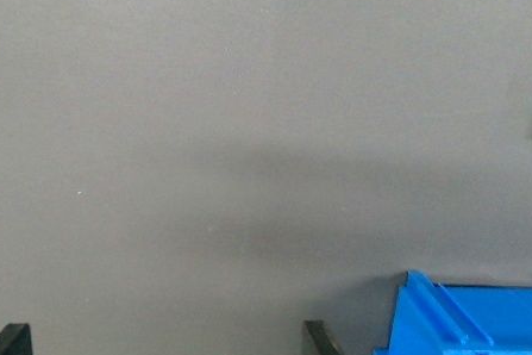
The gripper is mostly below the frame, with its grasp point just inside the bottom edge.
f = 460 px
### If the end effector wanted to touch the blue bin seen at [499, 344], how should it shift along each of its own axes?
Right by 29.9 centimeters, down by 12.1 centimeters, forward by 26.4 centimeters.

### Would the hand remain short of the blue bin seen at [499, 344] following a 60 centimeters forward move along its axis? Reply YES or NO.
NO.

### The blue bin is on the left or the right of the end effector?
right

